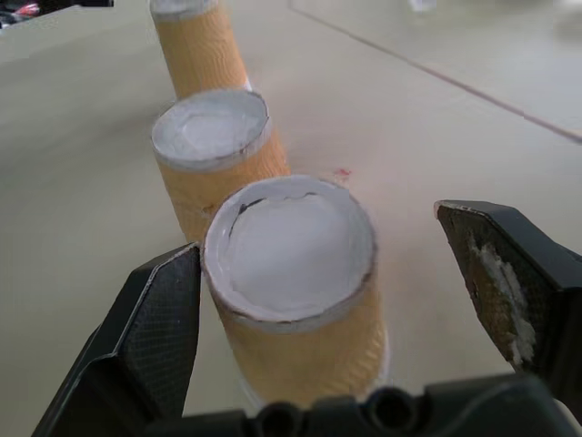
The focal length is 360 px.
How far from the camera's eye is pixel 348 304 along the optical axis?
88 mm

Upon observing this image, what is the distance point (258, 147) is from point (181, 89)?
0.598 feet

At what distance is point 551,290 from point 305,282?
1.97 inches

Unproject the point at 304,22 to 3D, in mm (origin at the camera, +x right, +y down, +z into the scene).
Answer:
(20, -214, 388)

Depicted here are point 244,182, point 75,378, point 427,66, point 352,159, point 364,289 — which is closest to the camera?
point 75,378

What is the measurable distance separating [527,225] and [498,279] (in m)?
0.012

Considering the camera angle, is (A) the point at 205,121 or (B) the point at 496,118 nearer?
(A) the point at 205,121

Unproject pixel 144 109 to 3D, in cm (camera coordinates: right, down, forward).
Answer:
(-11.4, -8.8, 28.8)

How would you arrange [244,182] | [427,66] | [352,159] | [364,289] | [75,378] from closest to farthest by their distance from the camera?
[75,378], [364,289], [244,182], [352,159], [427,66]

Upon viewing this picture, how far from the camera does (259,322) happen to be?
8.5 cm

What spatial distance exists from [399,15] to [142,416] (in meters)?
0.436

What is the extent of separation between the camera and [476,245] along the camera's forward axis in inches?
3.13

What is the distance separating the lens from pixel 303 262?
93mm

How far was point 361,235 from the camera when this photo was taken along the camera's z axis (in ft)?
0.315

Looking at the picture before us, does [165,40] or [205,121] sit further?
[165,40]

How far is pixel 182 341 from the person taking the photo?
3.15 inches

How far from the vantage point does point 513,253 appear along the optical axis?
0.066 metres

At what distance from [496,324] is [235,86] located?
268 mm

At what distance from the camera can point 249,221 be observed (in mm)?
102

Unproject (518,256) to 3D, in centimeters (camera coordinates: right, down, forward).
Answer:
(4.2, 0.7, 6.5)

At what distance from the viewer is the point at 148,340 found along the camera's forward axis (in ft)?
0.219

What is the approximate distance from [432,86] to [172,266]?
0.917ft

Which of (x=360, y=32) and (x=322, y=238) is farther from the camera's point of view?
(x=360, y=32)
